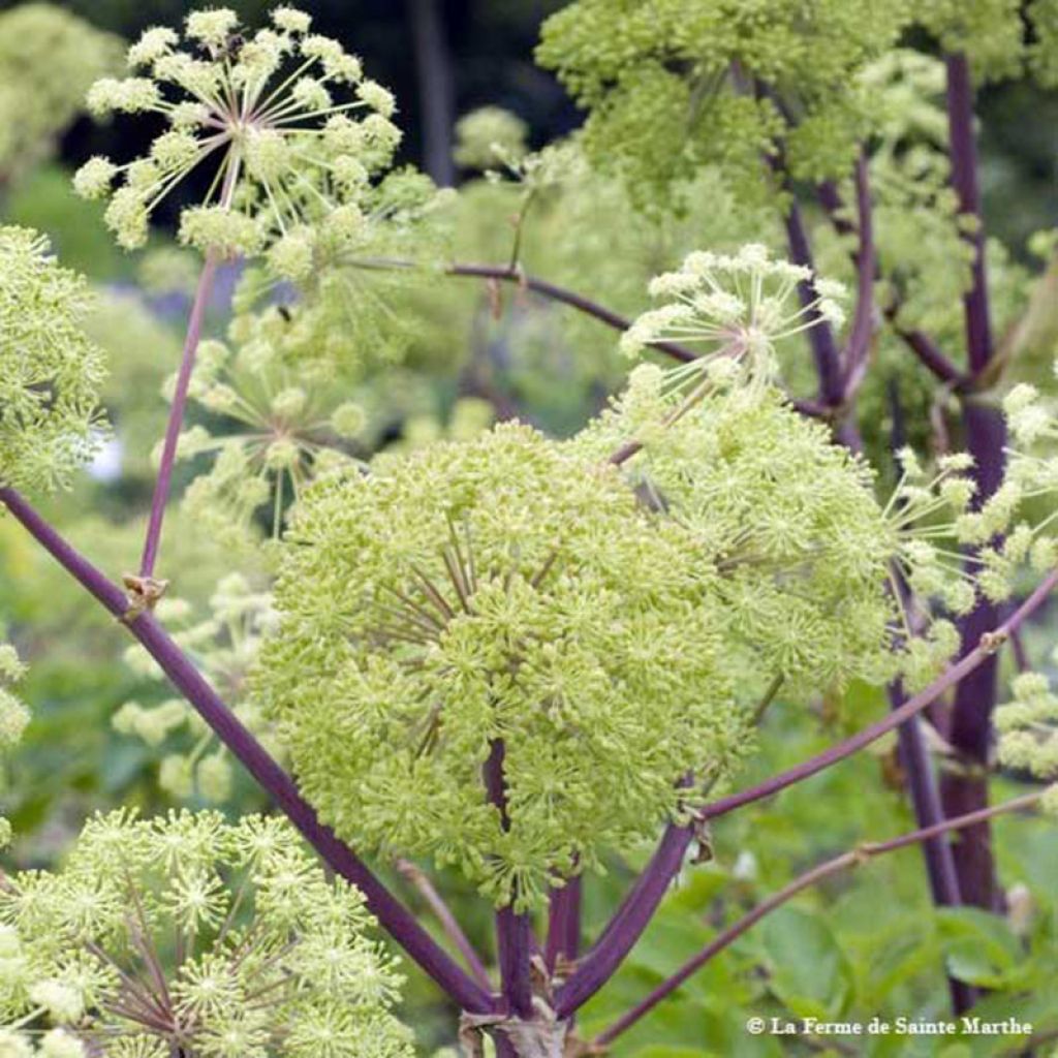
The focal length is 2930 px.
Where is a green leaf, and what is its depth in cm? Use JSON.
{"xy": [805, 964], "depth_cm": 121.8}
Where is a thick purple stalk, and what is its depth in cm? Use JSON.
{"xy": [985, 473], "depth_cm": 134.4}
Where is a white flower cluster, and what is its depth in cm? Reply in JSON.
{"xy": [736, 309], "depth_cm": 96.9}
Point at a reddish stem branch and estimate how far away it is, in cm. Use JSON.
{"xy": [801, 885], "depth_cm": 107.9}
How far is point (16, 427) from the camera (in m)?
0.92
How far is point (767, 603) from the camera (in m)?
0.96
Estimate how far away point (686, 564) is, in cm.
92.9
